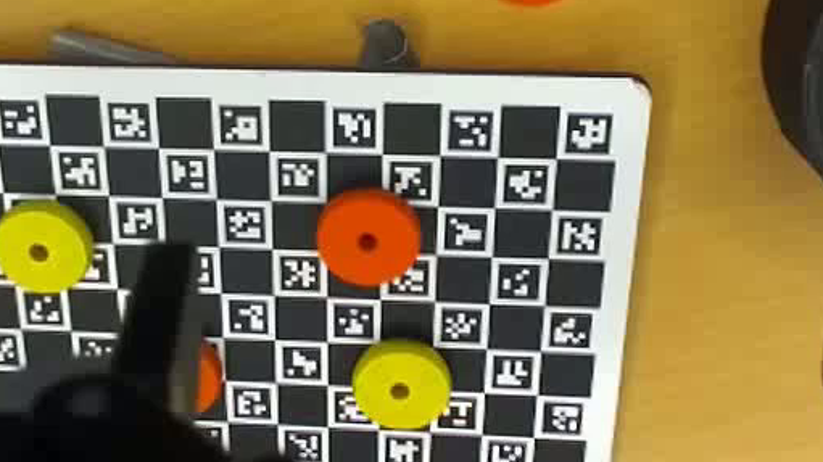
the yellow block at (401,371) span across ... 3.6 cm
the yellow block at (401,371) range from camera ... 44.0 cm
